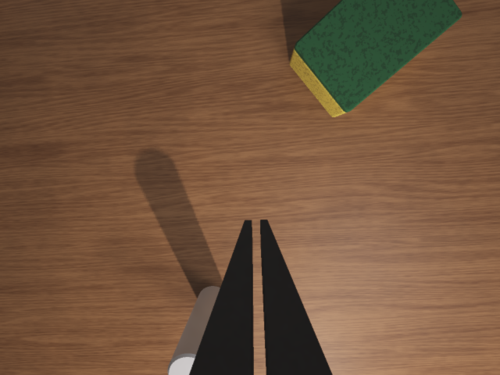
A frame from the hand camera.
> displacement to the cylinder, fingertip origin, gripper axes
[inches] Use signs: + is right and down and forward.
-1.7, 4.4, 0.7
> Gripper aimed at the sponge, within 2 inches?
No.
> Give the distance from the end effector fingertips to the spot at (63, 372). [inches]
12.3
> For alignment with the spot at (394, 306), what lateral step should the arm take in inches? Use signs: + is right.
5.2
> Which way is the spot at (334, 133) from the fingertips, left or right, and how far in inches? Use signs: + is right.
2.7
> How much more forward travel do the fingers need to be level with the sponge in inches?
4.1
